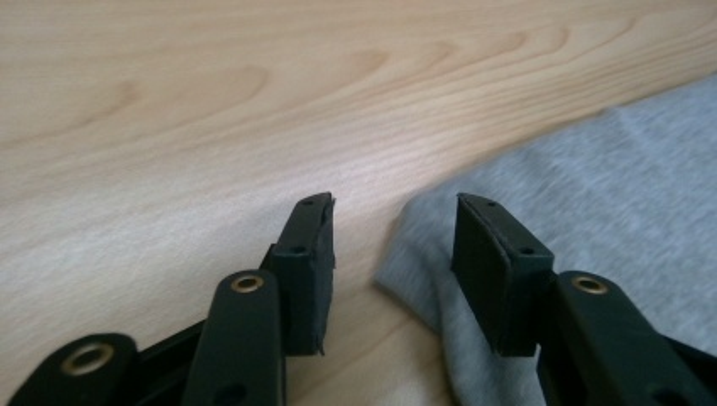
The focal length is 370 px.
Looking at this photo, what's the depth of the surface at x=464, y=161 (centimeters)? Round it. 14 centimeters
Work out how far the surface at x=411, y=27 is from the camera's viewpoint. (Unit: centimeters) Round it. 16 centimeters
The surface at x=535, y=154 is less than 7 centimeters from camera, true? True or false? false
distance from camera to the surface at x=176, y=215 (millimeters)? 104 millimeters
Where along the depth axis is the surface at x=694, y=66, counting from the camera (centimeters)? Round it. 22 centimeters
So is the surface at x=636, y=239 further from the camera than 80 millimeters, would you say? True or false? true
